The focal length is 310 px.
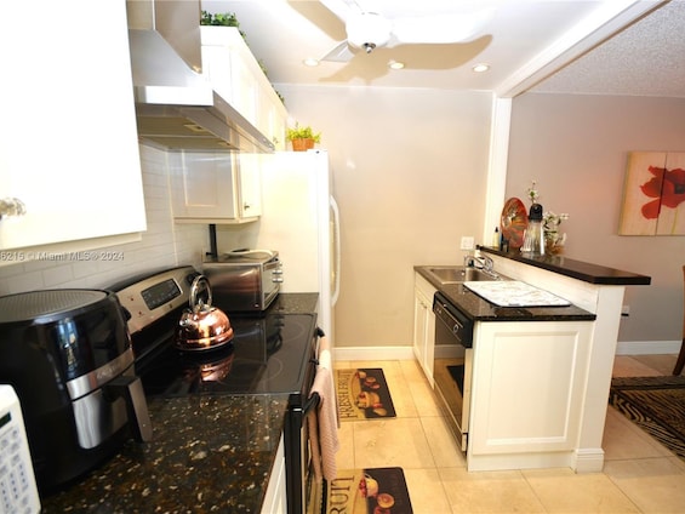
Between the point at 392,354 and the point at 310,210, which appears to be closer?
the point at 310,210

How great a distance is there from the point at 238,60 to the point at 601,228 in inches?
132

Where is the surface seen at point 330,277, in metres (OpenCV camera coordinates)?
(-0.08, 0.14, 2.22)

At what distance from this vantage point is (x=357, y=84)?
8.81ft

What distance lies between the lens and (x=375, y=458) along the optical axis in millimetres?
1890

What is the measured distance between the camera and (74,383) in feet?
2.15

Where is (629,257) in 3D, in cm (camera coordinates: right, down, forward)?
(281, 1, 294)

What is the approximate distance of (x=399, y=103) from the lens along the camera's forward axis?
2.76 metres

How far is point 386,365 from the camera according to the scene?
118 inches

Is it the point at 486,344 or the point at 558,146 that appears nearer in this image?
the point at 486,344

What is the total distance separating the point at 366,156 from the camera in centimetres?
282

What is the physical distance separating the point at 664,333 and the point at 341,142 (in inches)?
148

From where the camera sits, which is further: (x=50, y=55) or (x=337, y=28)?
(x=337, y=28)

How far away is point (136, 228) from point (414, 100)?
2639mm

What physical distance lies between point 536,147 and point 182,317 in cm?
312

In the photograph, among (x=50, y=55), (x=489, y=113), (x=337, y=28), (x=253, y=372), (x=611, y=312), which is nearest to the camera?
(x=50, y=55)

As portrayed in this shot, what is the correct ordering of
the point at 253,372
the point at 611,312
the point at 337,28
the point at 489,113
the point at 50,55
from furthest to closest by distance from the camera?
the point at 489,113 > the point at 337,28 > the point at 611,312 > the point at 253,372 > the point at 50,55

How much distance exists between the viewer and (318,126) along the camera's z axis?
2773 millimetres

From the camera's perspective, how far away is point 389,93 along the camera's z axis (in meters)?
2.74

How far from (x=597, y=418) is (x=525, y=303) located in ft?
2.45

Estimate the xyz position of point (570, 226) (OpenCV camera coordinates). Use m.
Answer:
(2.18, -0.29, 2.90)

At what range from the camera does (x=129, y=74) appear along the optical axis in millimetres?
732

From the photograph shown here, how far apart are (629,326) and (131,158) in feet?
13.8
